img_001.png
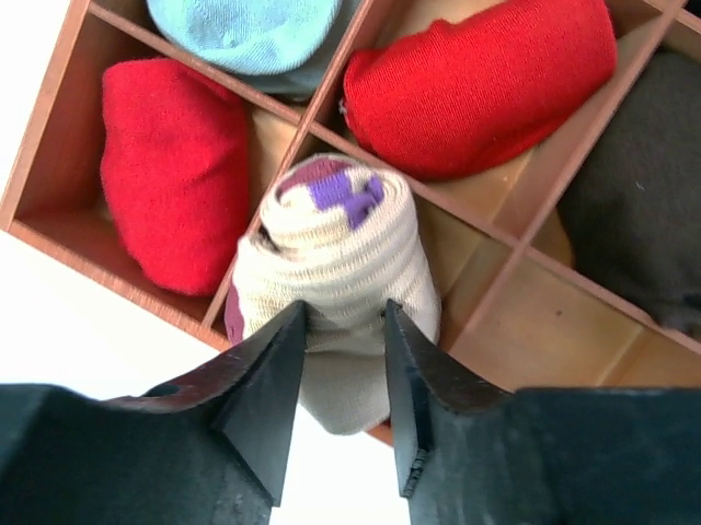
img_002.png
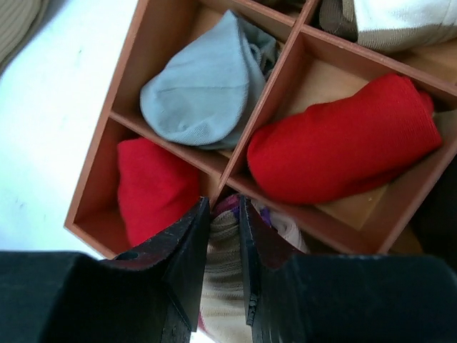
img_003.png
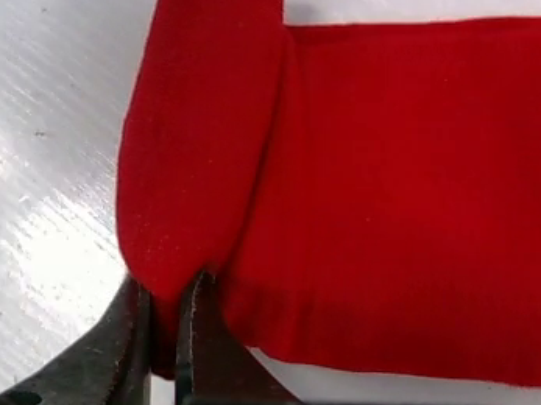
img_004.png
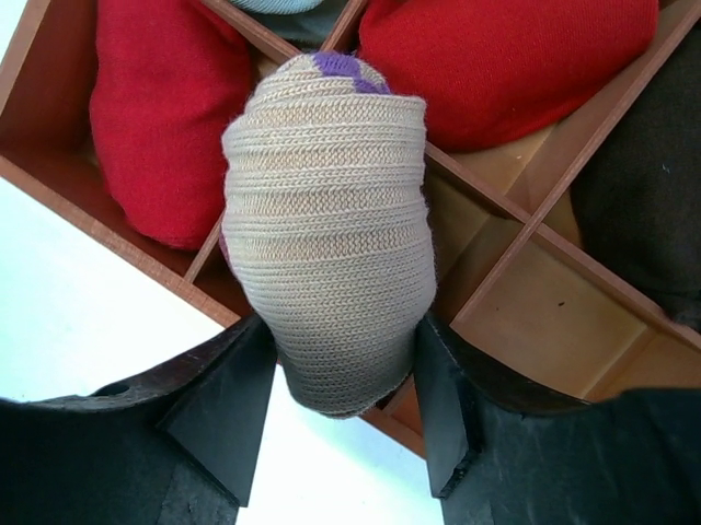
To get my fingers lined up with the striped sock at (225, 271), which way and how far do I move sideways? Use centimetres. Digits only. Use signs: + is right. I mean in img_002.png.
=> +0.1
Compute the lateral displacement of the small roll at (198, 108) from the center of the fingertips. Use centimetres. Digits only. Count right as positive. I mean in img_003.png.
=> +0.6
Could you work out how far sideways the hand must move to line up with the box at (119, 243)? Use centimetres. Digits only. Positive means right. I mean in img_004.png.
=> -7.8
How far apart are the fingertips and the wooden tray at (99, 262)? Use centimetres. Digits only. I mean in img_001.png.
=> 9.5
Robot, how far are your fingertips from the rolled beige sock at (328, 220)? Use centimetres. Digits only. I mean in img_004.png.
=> 5.5
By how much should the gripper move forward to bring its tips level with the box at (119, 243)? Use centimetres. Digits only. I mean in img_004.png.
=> 1.8
